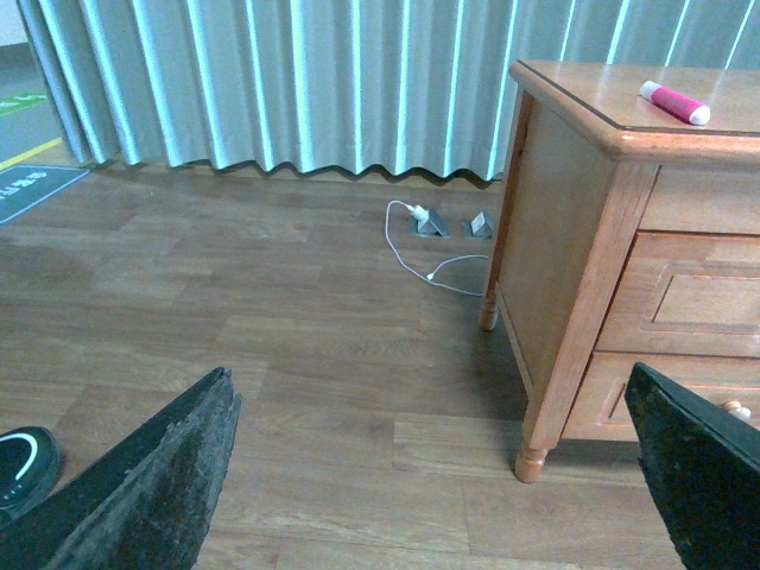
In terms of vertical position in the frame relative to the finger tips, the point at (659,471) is further down.
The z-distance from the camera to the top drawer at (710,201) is 42.6 centimeters.
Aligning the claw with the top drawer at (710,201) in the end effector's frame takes 29.1 centimeters right and 7.5 centimeters down.
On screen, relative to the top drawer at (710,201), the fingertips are lower.
